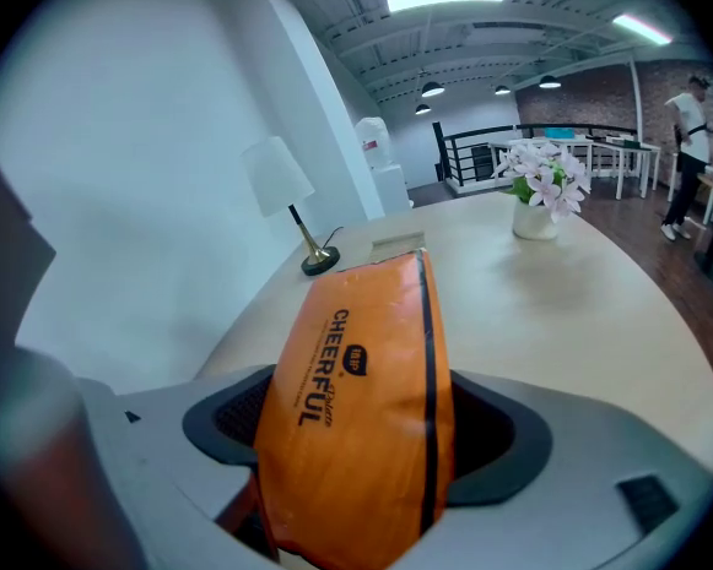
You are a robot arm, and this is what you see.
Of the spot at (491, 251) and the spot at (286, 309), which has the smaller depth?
The spot at (491, 251)
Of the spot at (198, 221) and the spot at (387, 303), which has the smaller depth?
The spot at (387, 303)
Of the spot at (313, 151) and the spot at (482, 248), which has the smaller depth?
The spot at (482, 248)
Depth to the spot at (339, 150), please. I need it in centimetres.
84.4 centimeters
